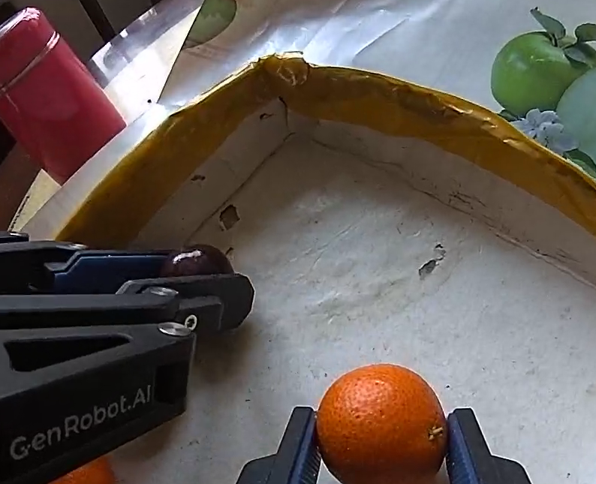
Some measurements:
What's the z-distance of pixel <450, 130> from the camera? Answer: approx. 14.3 centimetres
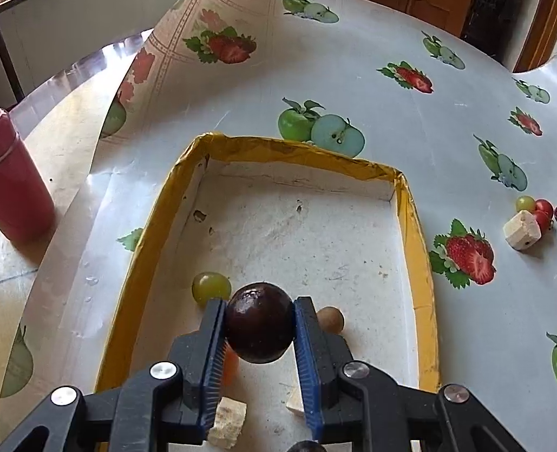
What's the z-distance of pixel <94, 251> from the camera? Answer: approx. 24.1 centimetres
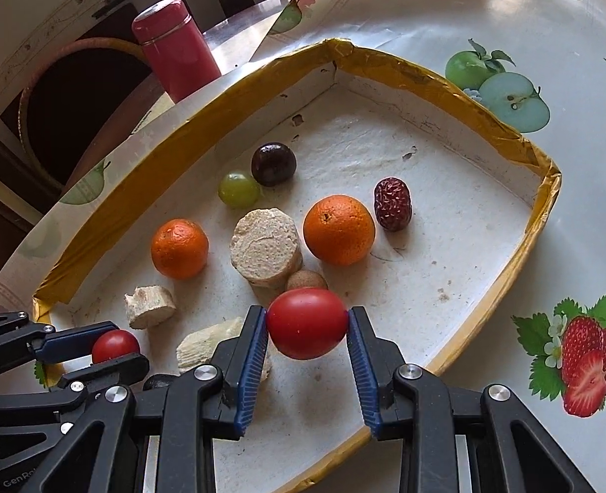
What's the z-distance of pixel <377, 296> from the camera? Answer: approx. 14.9 centimetres
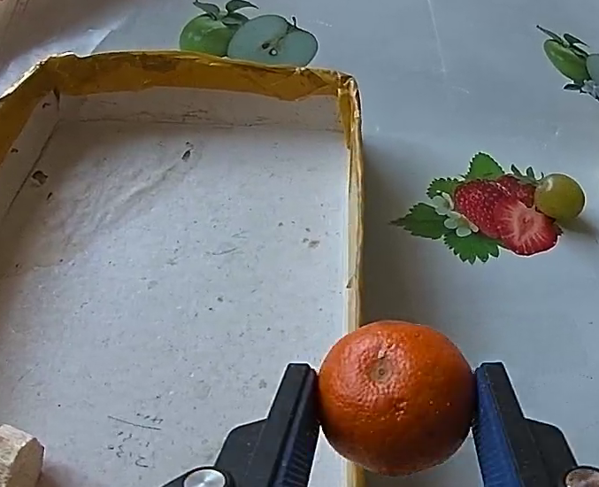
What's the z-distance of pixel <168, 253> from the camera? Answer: approx. 24.7 centimetres
